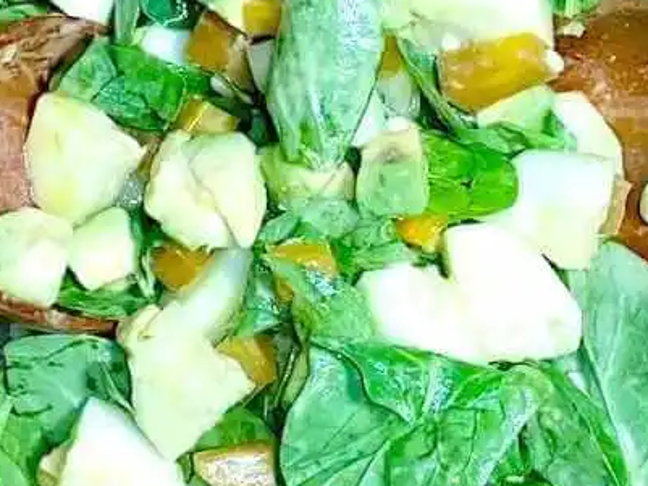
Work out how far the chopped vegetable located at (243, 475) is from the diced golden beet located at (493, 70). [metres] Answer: 0.098 metres.
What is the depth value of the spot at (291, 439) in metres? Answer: 0.473 metres.
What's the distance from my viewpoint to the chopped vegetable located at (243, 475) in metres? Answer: 0.485 metres.
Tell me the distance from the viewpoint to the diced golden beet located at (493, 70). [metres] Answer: 0.481 metres.
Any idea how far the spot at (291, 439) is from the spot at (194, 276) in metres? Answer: 0.040 metres.
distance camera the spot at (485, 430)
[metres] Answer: 0.471 metres.
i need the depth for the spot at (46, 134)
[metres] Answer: 0.485 metres.
